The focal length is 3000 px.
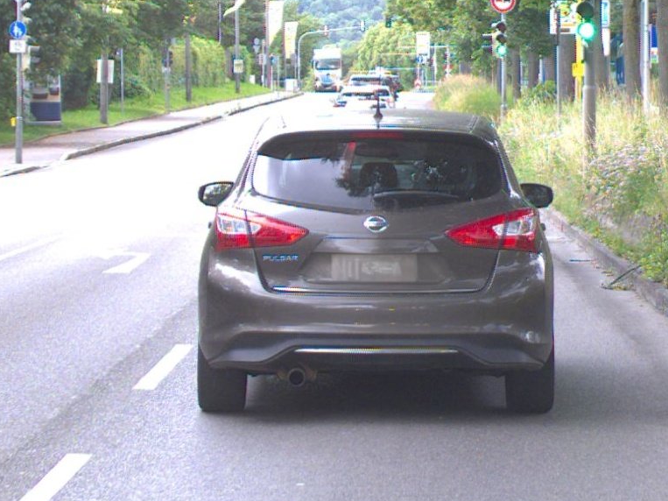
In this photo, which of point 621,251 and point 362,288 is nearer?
point 362,288

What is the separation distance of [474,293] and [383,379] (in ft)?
1.90

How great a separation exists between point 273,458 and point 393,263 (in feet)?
3.82

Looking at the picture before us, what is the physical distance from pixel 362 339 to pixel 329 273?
353 mm

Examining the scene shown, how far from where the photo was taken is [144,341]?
1957cm

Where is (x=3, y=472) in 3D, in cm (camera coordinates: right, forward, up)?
(-137, 1257, -91)

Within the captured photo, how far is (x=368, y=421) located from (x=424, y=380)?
30.1 inches

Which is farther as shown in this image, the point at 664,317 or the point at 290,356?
the point at 664,317

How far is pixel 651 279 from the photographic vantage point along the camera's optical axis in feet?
84.4

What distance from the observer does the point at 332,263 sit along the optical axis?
13.9m

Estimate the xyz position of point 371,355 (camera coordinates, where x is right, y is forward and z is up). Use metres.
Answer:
(0.17, 13.87, -0.48)

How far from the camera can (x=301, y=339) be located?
1391 cm

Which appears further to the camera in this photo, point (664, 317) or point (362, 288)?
point (664, 317)

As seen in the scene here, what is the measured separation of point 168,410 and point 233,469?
2506mm

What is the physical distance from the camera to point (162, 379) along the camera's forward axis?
16865 millimetres

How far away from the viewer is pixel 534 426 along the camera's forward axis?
14526 millimetres

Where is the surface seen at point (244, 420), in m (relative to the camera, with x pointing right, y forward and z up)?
(-0.43, 14.53, -0.81)

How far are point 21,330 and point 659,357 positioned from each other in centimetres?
449

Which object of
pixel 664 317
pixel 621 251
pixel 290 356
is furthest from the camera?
pixel 621 251

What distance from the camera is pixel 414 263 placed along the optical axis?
45.6 feet

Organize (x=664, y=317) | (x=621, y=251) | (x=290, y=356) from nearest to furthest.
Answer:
1. (x=290, y=356)
2. (x=664, y=317)
3. (x=621, y=251)

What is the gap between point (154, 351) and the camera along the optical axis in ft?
61.5

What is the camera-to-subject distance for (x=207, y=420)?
1496cm
